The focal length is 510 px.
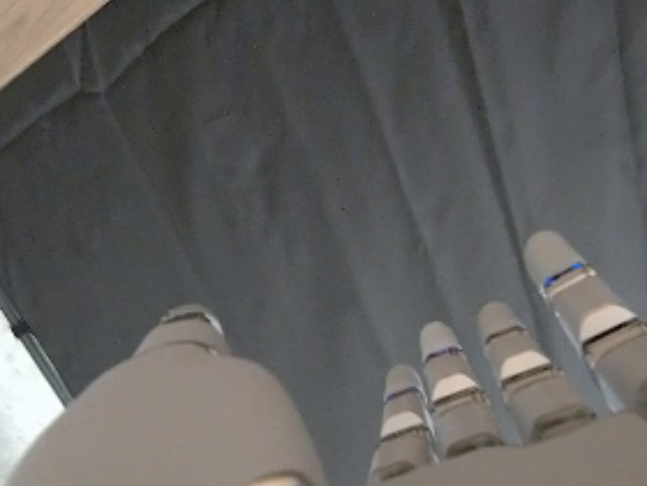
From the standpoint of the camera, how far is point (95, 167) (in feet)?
2.120

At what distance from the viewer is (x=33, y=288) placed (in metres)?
0.772

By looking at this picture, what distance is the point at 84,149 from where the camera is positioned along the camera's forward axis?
25.32 inches

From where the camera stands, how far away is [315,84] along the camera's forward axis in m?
0.511

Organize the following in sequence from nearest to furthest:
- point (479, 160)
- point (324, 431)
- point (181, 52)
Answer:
point (479, 160)
point (181, 52)
point (324, 431)

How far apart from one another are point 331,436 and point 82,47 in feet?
1.661

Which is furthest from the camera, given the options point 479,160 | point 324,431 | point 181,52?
point 324,431

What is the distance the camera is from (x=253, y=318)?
2.057 ft

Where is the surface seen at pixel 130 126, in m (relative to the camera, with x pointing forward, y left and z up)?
(0.606, 0.218, 0.117)

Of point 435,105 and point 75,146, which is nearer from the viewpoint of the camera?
point 435,105

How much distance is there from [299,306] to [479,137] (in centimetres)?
25.8

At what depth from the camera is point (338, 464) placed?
0.652 m

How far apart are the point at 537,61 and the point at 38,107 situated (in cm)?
55.9

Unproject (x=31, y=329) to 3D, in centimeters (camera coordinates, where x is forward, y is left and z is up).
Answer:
(80.9, 46.7, -13.0)

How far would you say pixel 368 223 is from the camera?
53.2 centimetres

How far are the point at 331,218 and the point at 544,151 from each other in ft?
0.683

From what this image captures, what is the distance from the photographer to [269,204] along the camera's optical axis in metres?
0.568

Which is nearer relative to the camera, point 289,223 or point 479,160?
point 479,160

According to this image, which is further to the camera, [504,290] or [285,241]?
[285,241]

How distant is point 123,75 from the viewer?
0.588 metres

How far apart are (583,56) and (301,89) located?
0.242 metres

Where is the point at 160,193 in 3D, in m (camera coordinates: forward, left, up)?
(0.619, 0.192, 0.050)

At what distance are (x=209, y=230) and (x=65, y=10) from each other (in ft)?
0.770
